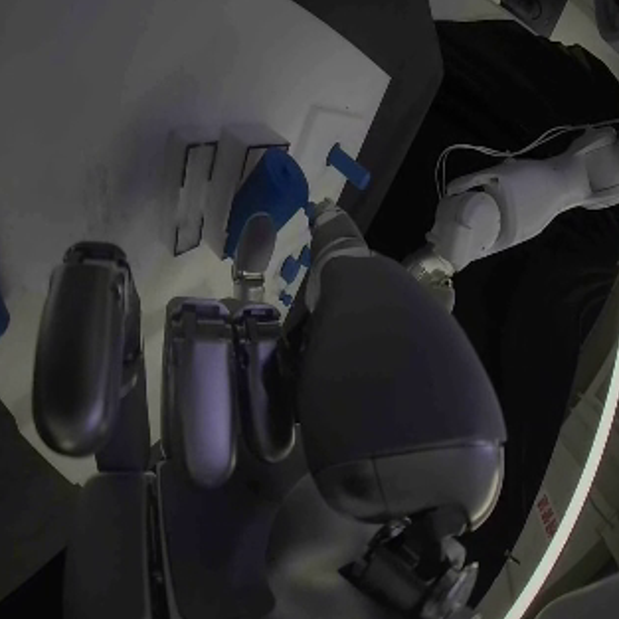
Give an estimate of the distance between the spot at x=394, y=139 and the spot at x=283, y=267. Answer in cm. The spot at x=283, y=267 lies at a distance from the spot at x=394, y=139 of about 32.4cm.
Compute the depth of the spot at x=111, y=99 in camera coordinates. Answer in cm. Looking through the camera, the spot at x=111, y=99 is about 6.9cm away.
Compute the norm of the vector from the spot at x=111, y=99 to the spot at x=353, y=14. Answer in cm. A string stretched from the spot at x=111, y=99 to the spot at x=353, y=14 would measure 18.1cm.
is the spot at x=283, y=267 further away than 78cm from cam no
Camera-to-spot at x=353, y=14 range (cm)? Measured from the camera, the spot at x=353, y=14 is 15.1cm away.
Depth estimate for the spot at x=60, y=256, please. Answer in cm. The z-distance from the camera to the spot at x=60, y=256 is 8.4cm.
Please report the distance between the lens and the spot at x=394, y=139. Answer in cm. Looking through the camera, the spot at x=394, y=139 is about 45.2cm away.
